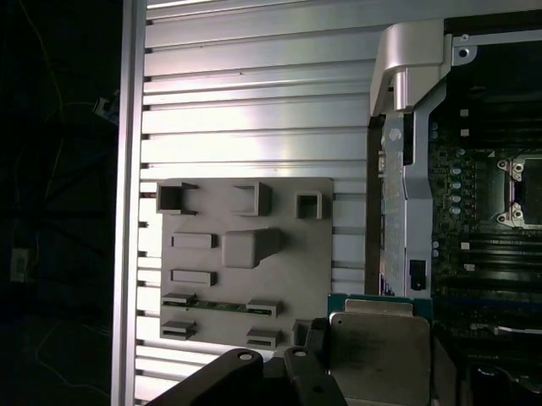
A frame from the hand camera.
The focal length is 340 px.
How much distance lies between point (x=207, y=103) and point (x=270, y=306), point to point?
A) 26.3 cm
B) 42.5 cm
A)
which is nearer, point (x=490, y=97) or point (x=298, y=108)
A) point (x=298, y=108)
B) point (x=490, y=97)
B)
Distance to point (x=69, y=224) exceeds distance to point (x=331, y=162) by how much?
A) 95.6 cm
B) 66.7 cm
A)
Estimate the true distance between point (x=331, y=162) and point (x=334, y=177).
A) 1.7 cm
B) 3.5 cm
A)
